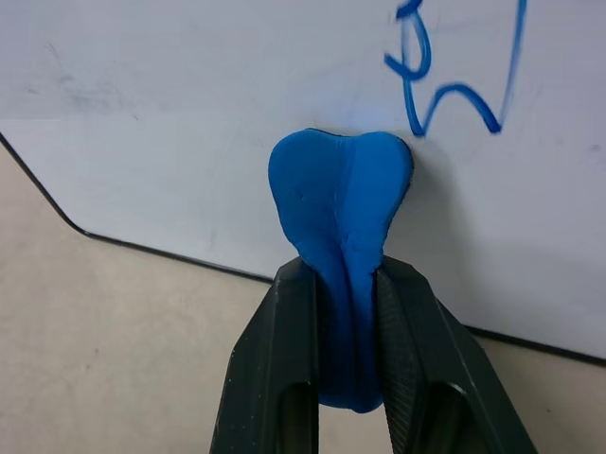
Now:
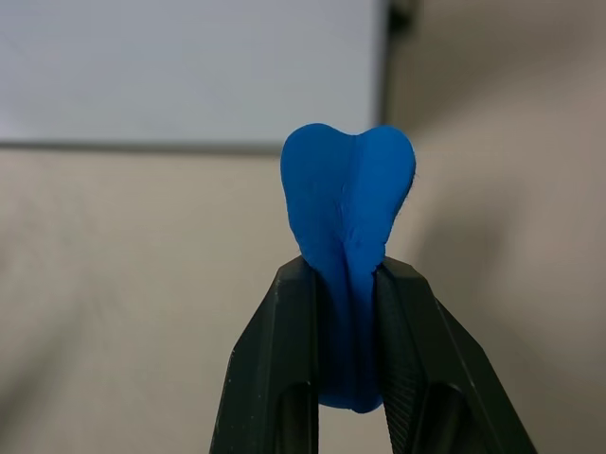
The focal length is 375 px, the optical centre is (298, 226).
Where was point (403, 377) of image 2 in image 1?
on the gripper
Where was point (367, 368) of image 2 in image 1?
on the gripper
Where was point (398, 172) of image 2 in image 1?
moved
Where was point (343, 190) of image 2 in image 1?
moved
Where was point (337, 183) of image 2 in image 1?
moved
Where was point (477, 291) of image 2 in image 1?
out of view
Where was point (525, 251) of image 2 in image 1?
out of view
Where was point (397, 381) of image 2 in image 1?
on the gripper
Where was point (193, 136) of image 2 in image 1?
[474, 321]
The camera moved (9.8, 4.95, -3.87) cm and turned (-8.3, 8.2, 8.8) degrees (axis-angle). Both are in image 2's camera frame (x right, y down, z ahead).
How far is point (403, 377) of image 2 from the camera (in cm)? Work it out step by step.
In image 1: it moves with the camera, so can't triangulate
Estimated depth ~ 6.5 cm
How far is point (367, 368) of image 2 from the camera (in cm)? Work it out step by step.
In image 1: it moves with the camera, so can't triangulate
Estimated depth ~ 7.9 cm
